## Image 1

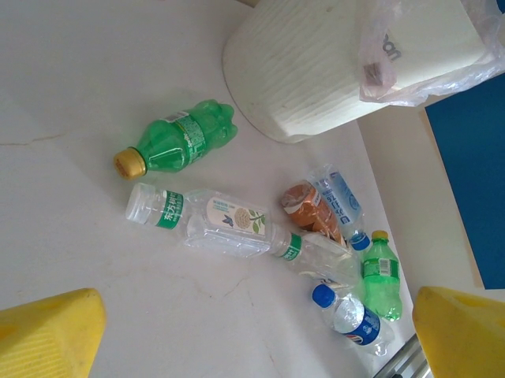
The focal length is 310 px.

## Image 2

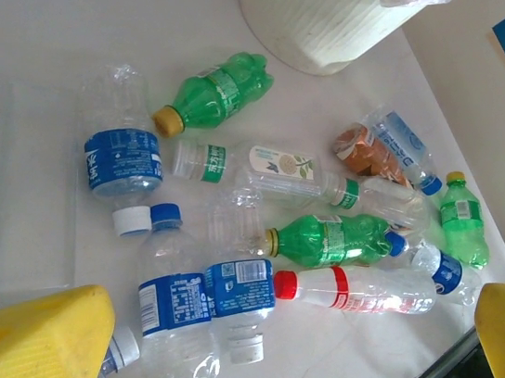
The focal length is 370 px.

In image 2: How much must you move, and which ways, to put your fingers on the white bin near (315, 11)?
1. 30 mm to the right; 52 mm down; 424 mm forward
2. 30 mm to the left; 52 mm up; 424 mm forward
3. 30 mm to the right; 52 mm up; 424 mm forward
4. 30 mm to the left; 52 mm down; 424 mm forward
3.

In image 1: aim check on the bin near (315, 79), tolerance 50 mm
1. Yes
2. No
2.

